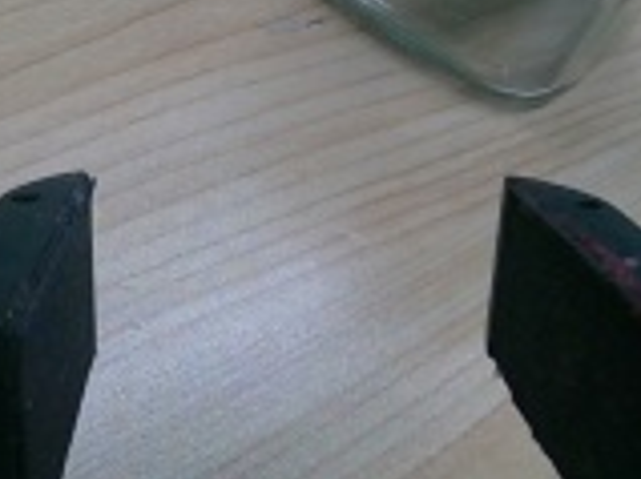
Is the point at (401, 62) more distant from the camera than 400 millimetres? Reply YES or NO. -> NO.
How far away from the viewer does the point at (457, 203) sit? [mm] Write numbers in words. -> One hundred eighty-two millimetres.
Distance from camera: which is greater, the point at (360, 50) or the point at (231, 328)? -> The point at (360, 50).
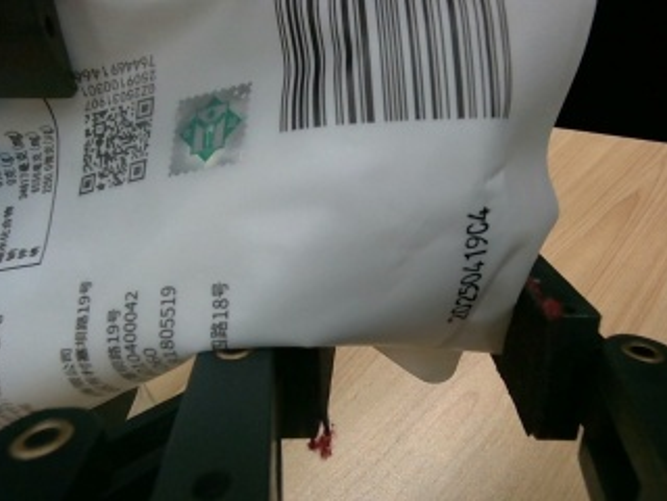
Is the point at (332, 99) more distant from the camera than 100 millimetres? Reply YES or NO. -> NO.
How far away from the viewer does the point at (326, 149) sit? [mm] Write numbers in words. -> Sixty millimetres.
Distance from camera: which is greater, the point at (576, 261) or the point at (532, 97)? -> The point at (576, 261).
